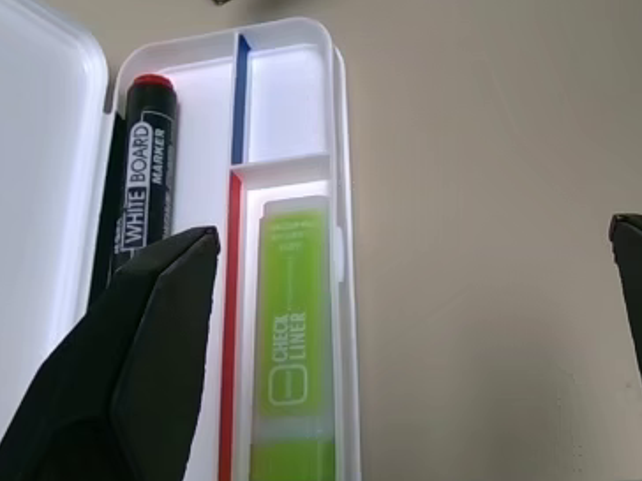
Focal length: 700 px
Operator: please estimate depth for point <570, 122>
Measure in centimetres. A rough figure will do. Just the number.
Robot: 23
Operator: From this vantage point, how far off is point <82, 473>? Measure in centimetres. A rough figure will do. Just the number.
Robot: 8
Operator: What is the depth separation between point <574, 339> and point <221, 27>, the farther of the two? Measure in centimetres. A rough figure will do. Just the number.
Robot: 9
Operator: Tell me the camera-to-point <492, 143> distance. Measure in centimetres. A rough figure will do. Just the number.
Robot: 23
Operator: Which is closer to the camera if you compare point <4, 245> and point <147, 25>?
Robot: point <4, 245>
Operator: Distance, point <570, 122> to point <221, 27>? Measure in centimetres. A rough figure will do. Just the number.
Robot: 15
